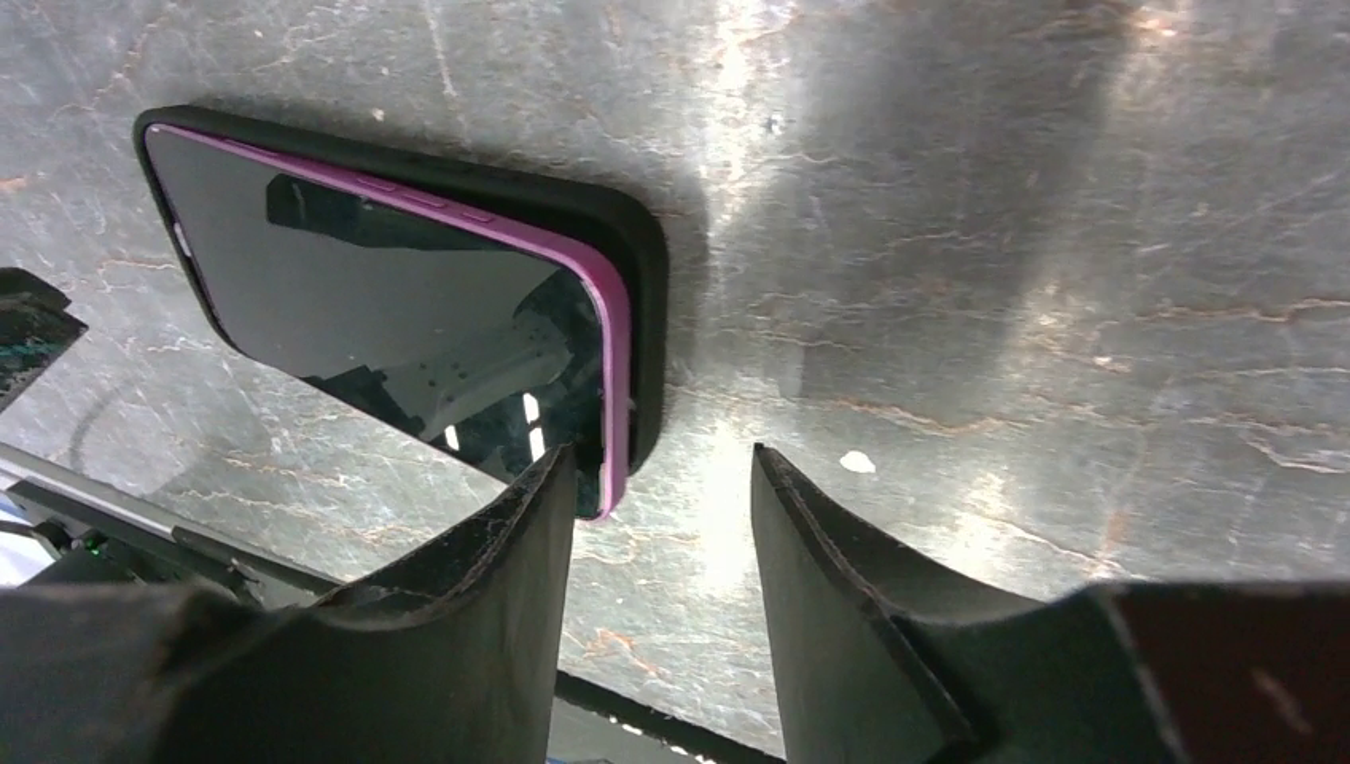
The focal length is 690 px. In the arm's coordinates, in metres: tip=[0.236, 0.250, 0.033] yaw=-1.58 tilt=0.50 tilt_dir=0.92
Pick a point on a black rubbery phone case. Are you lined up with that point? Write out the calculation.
Black rubbery phone case: at (597, 215)
Where the gripper would land: (702, 404)
Gap right in the picture ≈ -0.016 m
Gap up in the picture ≈ 0.051 m
Picture right, in the arm's axes = (cos(yaw), sin(yaw)) = (cos(-1.58), sin(-1.58)) = (-0.009, -1.000)
Picture up, in the arm's axes = (-sin(yaw), cos(yaw)) = (1.000, -0.009)
Move = gap right × picture right + gap up × picture up = -0.016 × (-0.009, -1.000) + 0.051 × (1.000, -0.009) = (0.051, 0.016) m
Goal = tip + move = (0.236, 0.250) + (0.051, 0.016) = (0.287, 0.266) m
Distance to move = √(0.051² + 0.016²) = 0.053 m
Lined up (within 0.02 m)? 0.053 ≥ 0.02, so no
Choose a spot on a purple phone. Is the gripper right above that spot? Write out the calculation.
Purple phone: at (433, 309)
Where the gripper would land: (702, 404)
Gap right in the picture ≈ -0.058 m
Gap up in the picture ≈ 0.024 m
Picture right, in the arm's axes = (cos(yaw), sin(yaw)) = (cos(-1.58), sin(-1.58)) = (-0.009, -1.000)
Picture up, in the arm's axes = (-sin(yaw), cos(yaw)) = (1.000, -0.009)
Move = gap right × picture right + gap up × picture up = -0.058 × (-0.009, -1.000) + 0.024 × (1.000, -0.009) = (0.025, 0.058) m
Goal = tip + move = (0.236, 0.250) + (0.025, 0.058) = (0.261, 0.308) m
Distance to move = √(0.025² + 0.058²) = 0.063 m
Lined up (within 0.02 m)? 0.063 ≥ 0.02, so no
